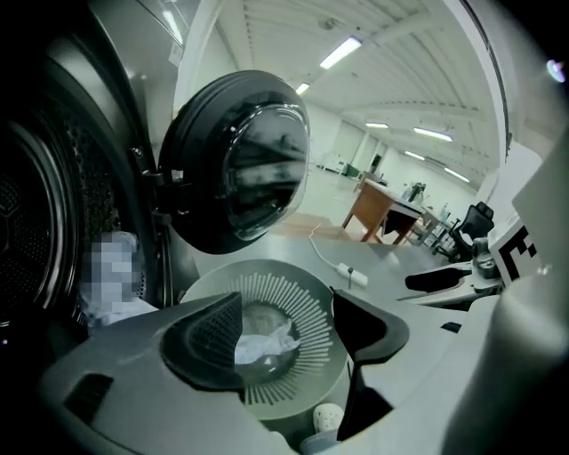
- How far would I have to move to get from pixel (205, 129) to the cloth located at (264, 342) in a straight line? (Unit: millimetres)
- 530 millimetres
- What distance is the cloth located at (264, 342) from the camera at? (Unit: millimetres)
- 339 millimetres
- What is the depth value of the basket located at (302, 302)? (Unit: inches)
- 15.1 inches
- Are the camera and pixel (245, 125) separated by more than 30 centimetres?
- No
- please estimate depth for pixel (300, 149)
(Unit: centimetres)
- 34.9 centimetres
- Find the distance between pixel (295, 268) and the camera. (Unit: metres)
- 0.341 metres
